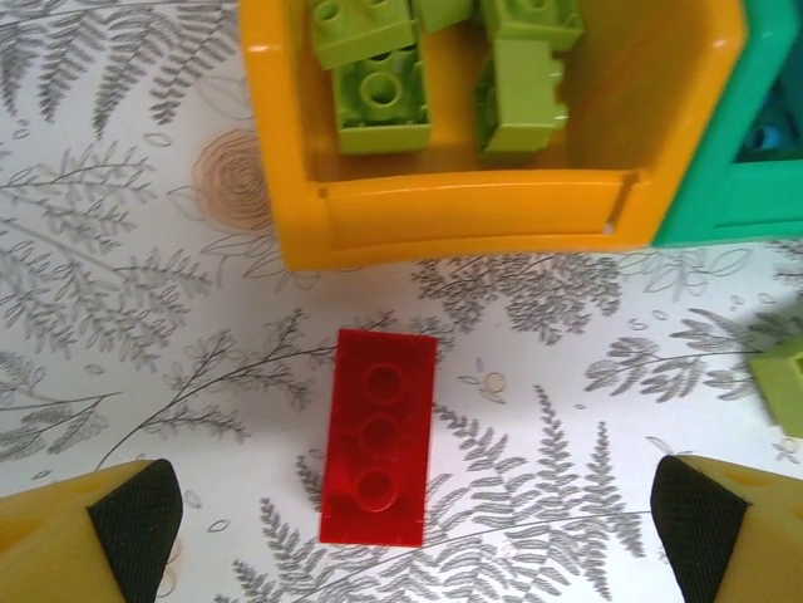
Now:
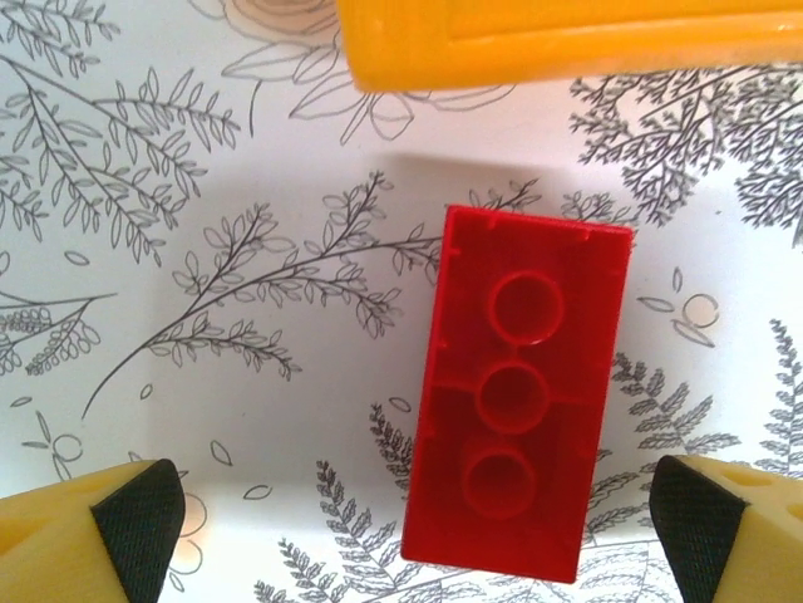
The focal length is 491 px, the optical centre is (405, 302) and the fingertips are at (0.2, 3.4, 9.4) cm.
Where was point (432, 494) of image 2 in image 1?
[336, 500]
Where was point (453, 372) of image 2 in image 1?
[345, 424]
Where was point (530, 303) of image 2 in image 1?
[387, 381]
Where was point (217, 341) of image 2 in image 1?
[193, 420]
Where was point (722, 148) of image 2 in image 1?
[495, 289]
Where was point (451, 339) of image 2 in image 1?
[343, 405]
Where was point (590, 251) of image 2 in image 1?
[417, 350]
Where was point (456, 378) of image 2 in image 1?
[347, 428]
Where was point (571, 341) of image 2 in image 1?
[411, 401]
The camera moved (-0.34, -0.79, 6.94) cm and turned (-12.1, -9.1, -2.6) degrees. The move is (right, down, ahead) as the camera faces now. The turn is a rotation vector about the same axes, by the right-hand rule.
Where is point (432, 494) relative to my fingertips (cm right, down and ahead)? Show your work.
In image 1: (336, 500)
Lens distortion: small
Corrected for the turn = (336, 500) rotated by (12.1, 9.1, 2.6) degrees = (410, 385)
Disparity in y = 385 - 494 = -109 px
Pixels from centre = 385 - 302 = 83 px
Depth = (focal length · move down - pixels from centre · move ahead) / disparity = (491 · (-0.79) - 83 · 6.94) / (-109) = (-387.89 - 576.02) / (-109) = -963.91 / (-109) = 8.8 cm
Right of the camera = (x - centre x) · depth / focal length = (432 - 405) · 8.8 / 491 = 0.5 cm
Down from the camera = (y - centre y) · depth / focal length = (494 - 302) · 8.8 / 491 = 3.4 cm
From the fingertips = (right, down, depth) - fingertips = (0.5, 3.4, 8.8) - (0.2, 3.4, 9.4) = (0.3, 0.0, -0.6) cm
Between the fingers? yes
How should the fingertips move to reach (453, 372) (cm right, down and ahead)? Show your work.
In image 1: (345, 424)
Lens distortion: small
Corrected for the turn = (345, 424) rotated by (12.1, 9.1, 2.6) degrees = (421, 316)
Disparity in y = 316 - 372 = -56 px
Pixels from centre = 316 - 302 = 14 px
Depth = (focal length · move down - pixels from centre · move ahead) / disparity = (491 · (-0.79) - 14 · 6.94) / (-56) = (-387.89 - 97.16) / (-56) = -485.05 / (-56) = 8.7 cm
Right of the camera = (x - centre x) · depth / focal length = (453 - 405) · 8.7 / 491 = 0.9 cm
Down from the camera = (y - centre y) · depth / focal length = (372 - 302) · 8.7 / 491 = 1.2 cm
From the fingertips = (right, down, depth) - fingertips = (0.9, 1.2, 8.7) - (0.2, 3.4, 9.4) = (0.7, -2.2, -0.7) cm
Between the fingers? no
